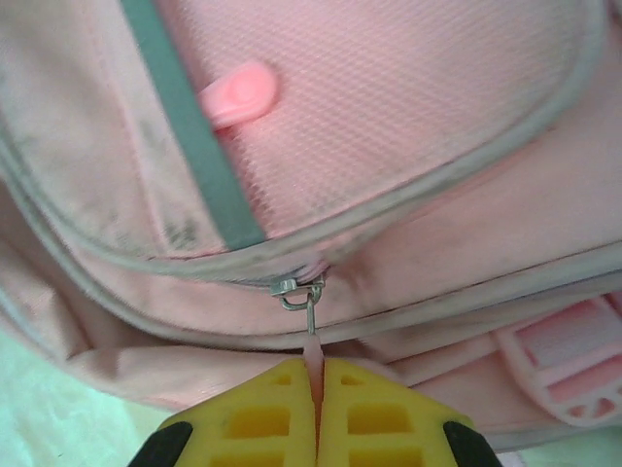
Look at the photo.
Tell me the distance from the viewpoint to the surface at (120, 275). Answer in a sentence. I'd say 11.0 cm.
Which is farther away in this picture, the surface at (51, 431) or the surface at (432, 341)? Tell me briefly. Farther: the surface at (51, 431)
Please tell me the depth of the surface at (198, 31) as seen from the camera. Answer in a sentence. I'd estimate 10.1 cm.
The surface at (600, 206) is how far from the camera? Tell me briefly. 8.9 cm.
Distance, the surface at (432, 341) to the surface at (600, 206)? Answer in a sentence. It's about 5.2 cm.
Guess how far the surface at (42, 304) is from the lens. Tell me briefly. Around 11.8 cm.
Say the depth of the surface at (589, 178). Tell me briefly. 8.9 cm from the camera.
